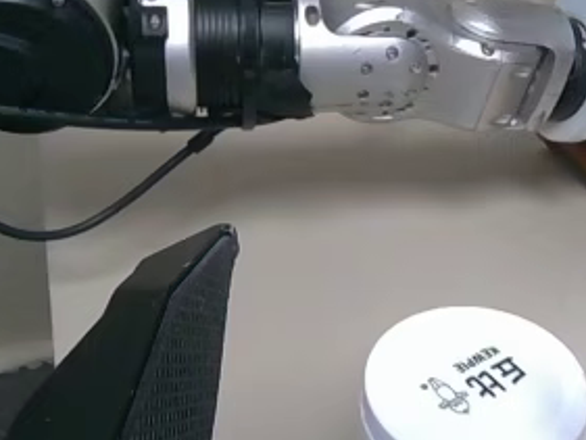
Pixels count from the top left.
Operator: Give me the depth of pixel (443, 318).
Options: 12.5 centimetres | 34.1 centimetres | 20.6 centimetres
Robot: 20.6 centimetres
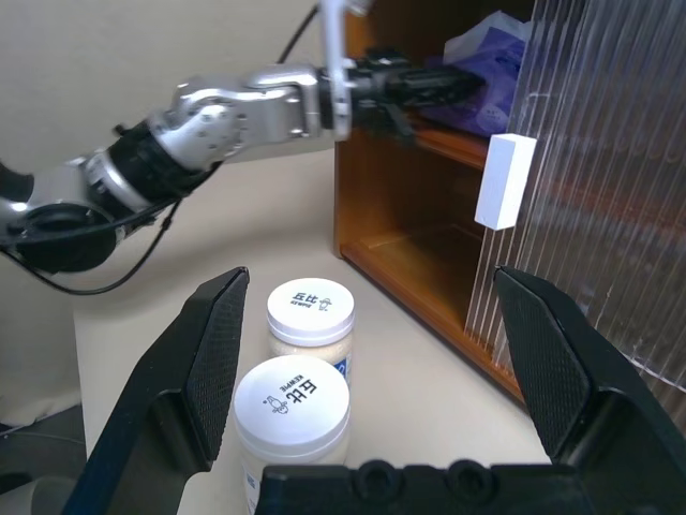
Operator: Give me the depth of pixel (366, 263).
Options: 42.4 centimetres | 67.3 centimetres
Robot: 42.4 centimetres
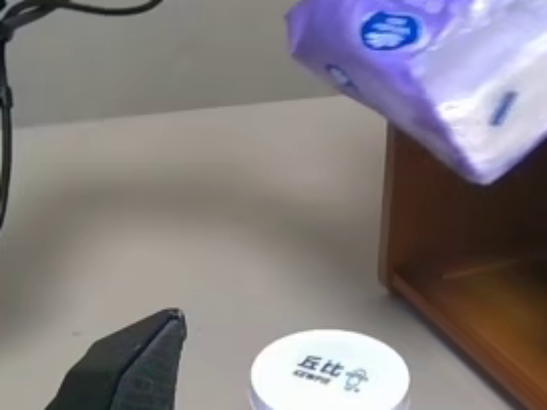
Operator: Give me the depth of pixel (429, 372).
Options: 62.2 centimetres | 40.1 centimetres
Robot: 40.1 centimetres
